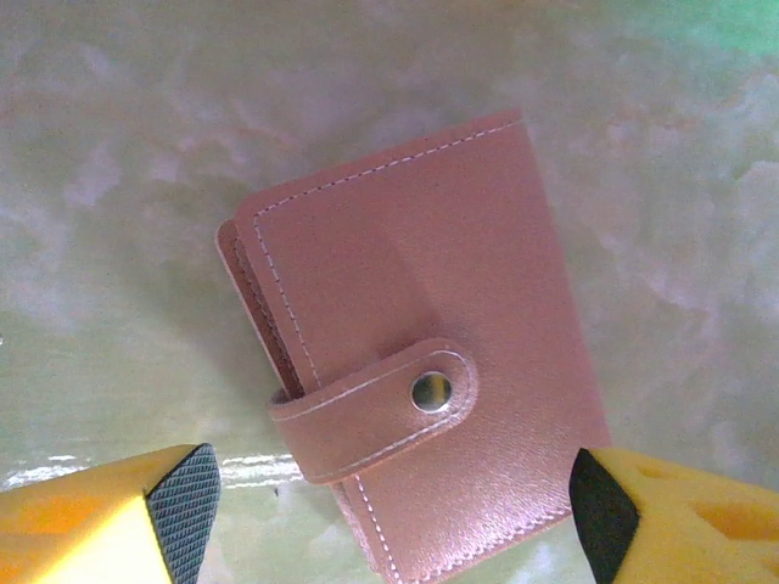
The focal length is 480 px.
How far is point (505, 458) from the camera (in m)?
0.119
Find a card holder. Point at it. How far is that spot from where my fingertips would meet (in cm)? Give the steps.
Where the fingertips would meet: at (395, 441), depth ≈ 9.5 cm
Card holder: at (414, 353), depth ≈ 10.5 cm
Forward = object depth - fingertip depth = 10.5 - 9.5 = 1.0 cm
Right of the fingertips ≈ 0.4 cm
Down from the fingertips ≈ -1.6 cm
Distance = sqrt(forward^2 + right^2 + down^2) = sqrt(1.0^2 + 0.4^2 + (-1.6)^2) = 1.9 cm
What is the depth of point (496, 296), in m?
0.113
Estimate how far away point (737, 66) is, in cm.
15.5
